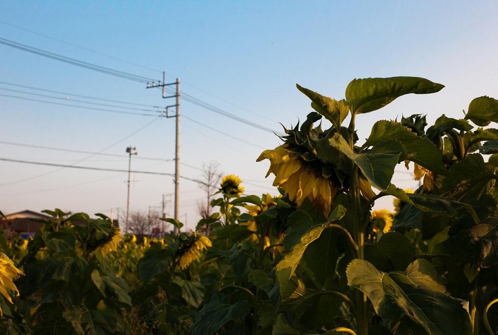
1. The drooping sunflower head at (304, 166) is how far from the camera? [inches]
Roughly 56.3 inches.
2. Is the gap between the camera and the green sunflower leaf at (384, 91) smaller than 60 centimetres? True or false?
False.
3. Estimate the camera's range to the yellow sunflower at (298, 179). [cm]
Roughly 144.9 centimetres.
